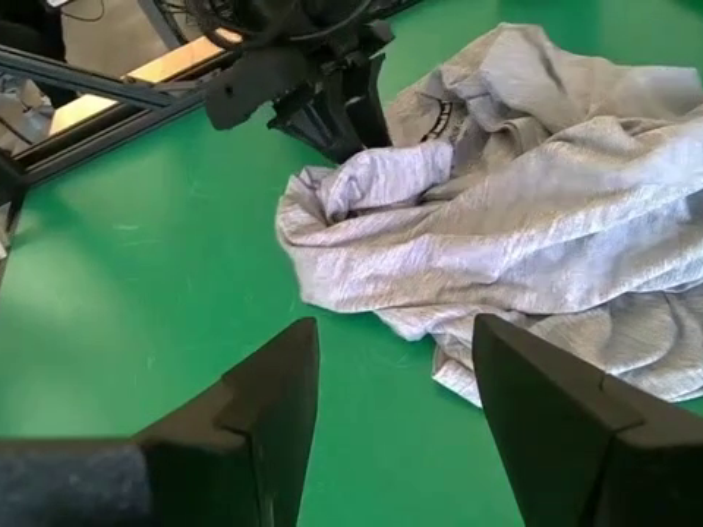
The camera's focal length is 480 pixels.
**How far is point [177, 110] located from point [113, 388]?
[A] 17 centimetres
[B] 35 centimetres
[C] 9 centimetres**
[B] 35 centimetres

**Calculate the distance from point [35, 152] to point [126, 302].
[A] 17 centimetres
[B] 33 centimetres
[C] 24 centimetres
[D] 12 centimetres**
[B] 33 centimetres

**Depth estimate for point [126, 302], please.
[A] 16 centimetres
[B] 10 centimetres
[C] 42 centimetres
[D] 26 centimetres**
[C] 42 centimetres

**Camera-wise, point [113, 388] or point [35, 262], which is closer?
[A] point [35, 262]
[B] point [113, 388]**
[B] point [113, 388]

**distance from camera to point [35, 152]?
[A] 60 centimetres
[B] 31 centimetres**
[A] 60 centimetres

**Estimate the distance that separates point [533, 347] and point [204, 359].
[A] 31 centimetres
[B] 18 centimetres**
[A] 31 centimetres

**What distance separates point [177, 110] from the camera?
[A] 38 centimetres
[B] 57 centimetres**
[B] 57 centimetres

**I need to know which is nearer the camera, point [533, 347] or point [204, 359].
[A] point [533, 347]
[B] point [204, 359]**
[A] point [533, 347]

